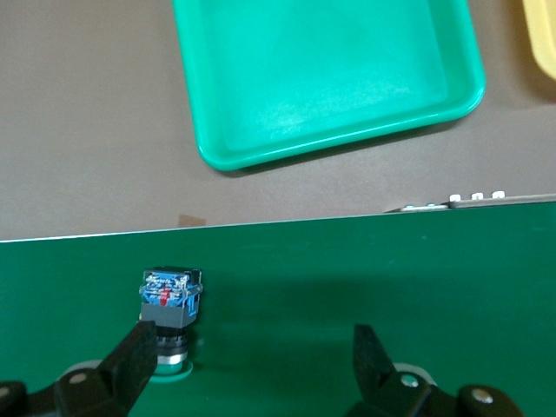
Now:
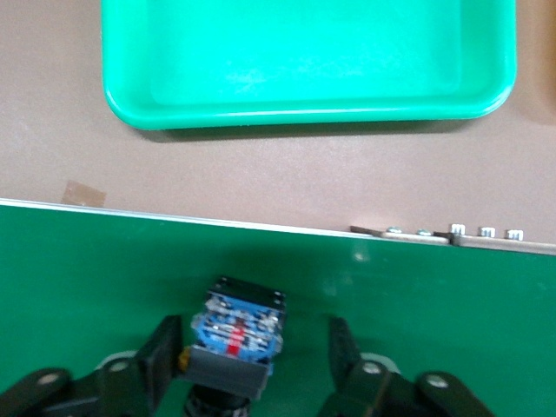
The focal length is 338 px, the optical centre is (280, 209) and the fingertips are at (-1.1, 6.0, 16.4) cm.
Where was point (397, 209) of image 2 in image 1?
[417, 194]
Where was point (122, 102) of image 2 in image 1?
[210, 155]
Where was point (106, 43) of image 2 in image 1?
[195, 118]
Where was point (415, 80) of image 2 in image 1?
[412, 98]
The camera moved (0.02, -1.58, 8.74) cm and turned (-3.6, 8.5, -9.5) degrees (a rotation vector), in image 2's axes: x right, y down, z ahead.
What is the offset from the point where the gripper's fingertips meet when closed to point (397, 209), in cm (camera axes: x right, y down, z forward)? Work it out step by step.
Same point in image 1: (417, 194)
Lens distortion: small
Without the rotation = (417, 194) rotated by (3.6, -8.5, 9.5) degrees = (364, 192)
Disparity in x = 364 - 397 = -33 px
Pixels from centre = 364 - 280 = 84 px
Depth = (focal length × move right - pixels from centre × move ahead) / disparity = (338 × 0.02 - 84 × 8.74) / (-33) = (6.76 - 734.16) / (-33) = -727.4 / (-33) = 22.0 cm
Right of the camera = (x - centre x) × depth / focal length = (397 - 280) × 22.0 / 338 = 7.6 cm
Down from the camera = (y - centre y) × depth / focal length = (209 - 209) × 22.0 / 338 = 0.0 cm
From the fingertips = (right, down, depth) - fingertips = (7.6, 0.0, 22.0) - (-1.1, 6.0, 16.4) = (8.7, -6.0, 5.6) cm
Is that point where the fingertips would close? no
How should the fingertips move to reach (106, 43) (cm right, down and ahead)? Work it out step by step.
Same point in image 1: (195, 118)
Lens distortion: small
Without the rotation = (195, 118) rotated by (3.6, -8.5, 9.5) degrees = (157, 72)
Disparity in x = 157 - 106 = 51 px
Pixels from centre = 157 - 280 = -123 px
Depth = (focal length × move right - pixels from centre × move ahead) / disparity = (338 × 0.02 - (-123) × 8.74) / 51 = (6.76 - (-1075.02)) / 51 = 1081.78 / 51 = 21.2 cm
Right of the camera ≈ -11.1 cm
Down from the camera ≈ -10.6 cm
From the fingertips = (right, down, depth) - fingertips = (-11.1, -10.6, 21.2) - (-1.1, 6.0, 16.4) = (-10.0, -16.6, 4.8) cm
Is that point where the fingertips would close? no
